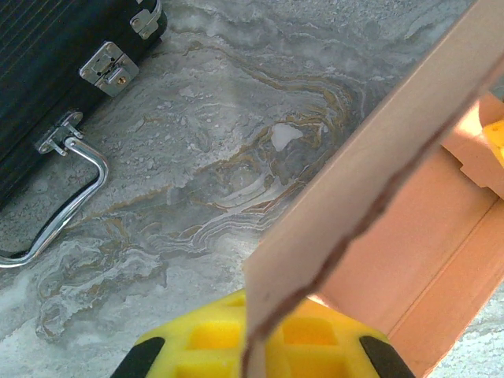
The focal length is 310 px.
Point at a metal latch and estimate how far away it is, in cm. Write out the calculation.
Pixel: (109, 70)
Edges: (93, 55), (125, 86)
Span in the image = √((125 − 93)² + (86 − 55)²) = 45 px
True span ≈ 2.8 cm
Distance from the camera = focal length × true span / span in the image = 310 × 2.8 / 45 = 19.3 cm
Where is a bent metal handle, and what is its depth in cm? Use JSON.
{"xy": [18, 259], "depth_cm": 21.0}
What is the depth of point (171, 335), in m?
0.064
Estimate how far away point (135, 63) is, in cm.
20.4
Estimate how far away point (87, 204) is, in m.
0.221
